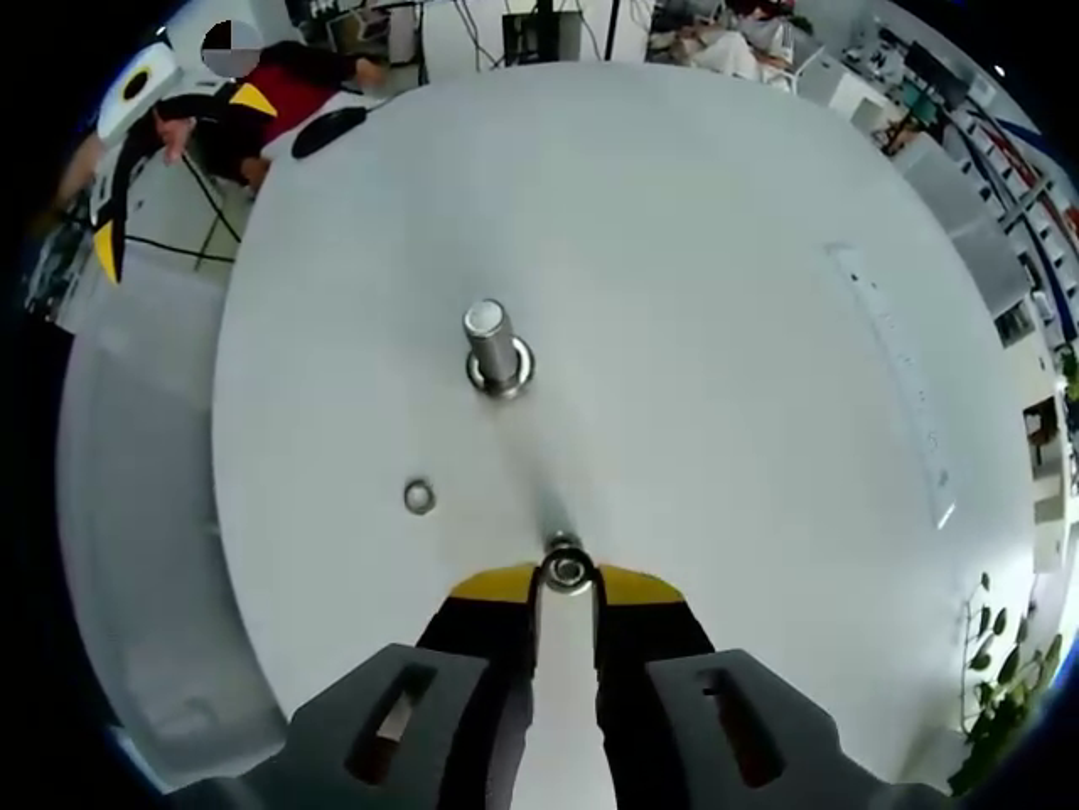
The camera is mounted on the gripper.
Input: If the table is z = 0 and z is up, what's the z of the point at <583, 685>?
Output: 0.0 centimeters
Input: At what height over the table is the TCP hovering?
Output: 5.1 centimeters
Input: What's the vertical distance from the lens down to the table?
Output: 18.8 centimeters
